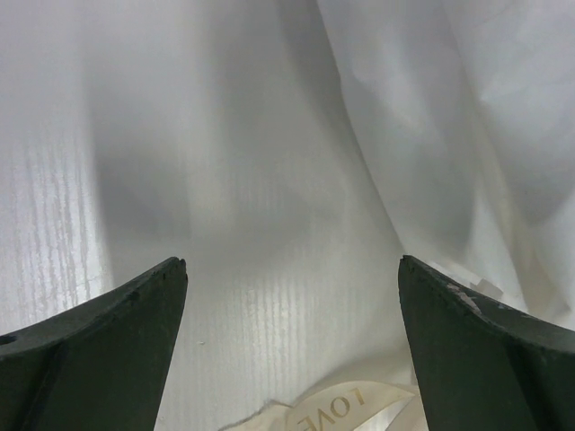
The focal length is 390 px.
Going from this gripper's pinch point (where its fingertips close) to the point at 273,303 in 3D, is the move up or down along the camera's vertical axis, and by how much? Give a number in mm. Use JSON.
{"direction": "down", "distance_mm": 20}

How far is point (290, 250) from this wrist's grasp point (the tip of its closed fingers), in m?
0.022

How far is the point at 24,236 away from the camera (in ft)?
0.464

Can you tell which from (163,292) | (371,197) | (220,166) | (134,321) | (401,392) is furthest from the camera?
(401,392)

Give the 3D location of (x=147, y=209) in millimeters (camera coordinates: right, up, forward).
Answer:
(-54, 2, 151)

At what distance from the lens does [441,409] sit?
0.339 feet

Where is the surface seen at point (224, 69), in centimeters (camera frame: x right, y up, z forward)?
(-2.4, 5.6, 15.0)

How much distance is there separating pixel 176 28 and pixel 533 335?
0.145 m

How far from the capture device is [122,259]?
0.499ft

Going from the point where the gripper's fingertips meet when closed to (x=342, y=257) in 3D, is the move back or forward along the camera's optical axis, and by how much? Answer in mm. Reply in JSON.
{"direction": "forward", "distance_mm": 29}

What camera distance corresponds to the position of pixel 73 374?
0.073m

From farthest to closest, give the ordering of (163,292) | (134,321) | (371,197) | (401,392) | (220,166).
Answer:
(401,392), (371,197), (220,166), (163,292), (134,321)

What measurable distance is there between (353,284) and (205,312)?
0.226 feet

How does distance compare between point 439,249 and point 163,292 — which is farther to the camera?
point 439,249

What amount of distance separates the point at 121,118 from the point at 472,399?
141 millimetres

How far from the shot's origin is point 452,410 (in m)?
0.096

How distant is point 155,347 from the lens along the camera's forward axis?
116 millimetres

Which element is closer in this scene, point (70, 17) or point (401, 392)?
point (70, 17)

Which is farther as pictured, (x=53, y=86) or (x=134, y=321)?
(x=53, y=86)

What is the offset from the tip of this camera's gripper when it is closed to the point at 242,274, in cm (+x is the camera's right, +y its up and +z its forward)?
(-2.0, -0.6, 1.7)

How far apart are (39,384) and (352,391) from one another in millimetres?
161

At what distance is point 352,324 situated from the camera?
0.612 ft

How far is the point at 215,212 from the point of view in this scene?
6.25 inches

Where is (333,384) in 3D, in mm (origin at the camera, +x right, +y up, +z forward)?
(23, -83, 190)

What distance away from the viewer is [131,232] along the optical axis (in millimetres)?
151

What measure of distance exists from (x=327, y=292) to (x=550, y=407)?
0.401 ft

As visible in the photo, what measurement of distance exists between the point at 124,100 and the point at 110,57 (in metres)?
0.015
